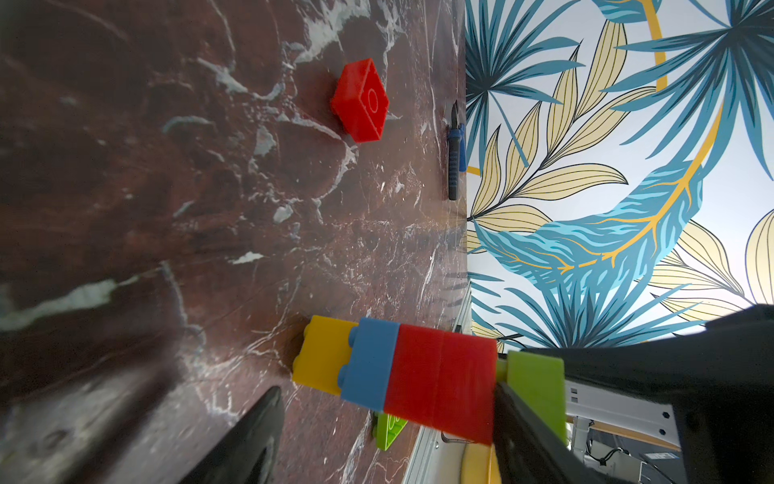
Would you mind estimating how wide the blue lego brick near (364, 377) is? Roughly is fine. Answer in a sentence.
Edge to edge, the blue lego brick near (364, 377) spans 2 cm.

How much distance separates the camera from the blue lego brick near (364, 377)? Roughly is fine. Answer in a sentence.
The blue lego brick near (364, 377) lies at roughly 11 cm from the camera.

